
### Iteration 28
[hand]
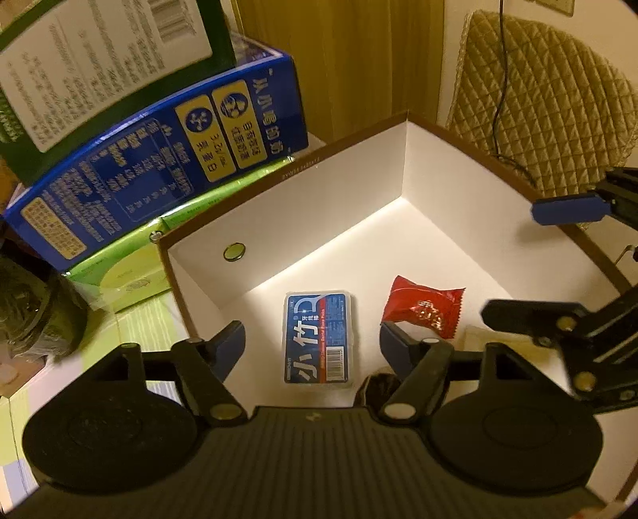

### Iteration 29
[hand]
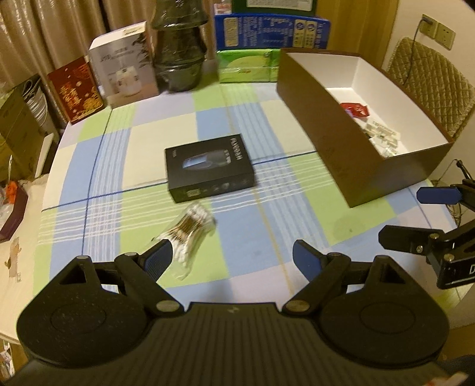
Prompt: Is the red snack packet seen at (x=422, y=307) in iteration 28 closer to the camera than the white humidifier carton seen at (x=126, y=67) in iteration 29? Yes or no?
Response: Yes

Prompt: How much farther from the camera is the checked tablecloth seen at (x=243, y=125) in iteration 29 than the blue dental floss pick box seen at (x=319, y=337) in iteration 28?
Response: 205 millimeters

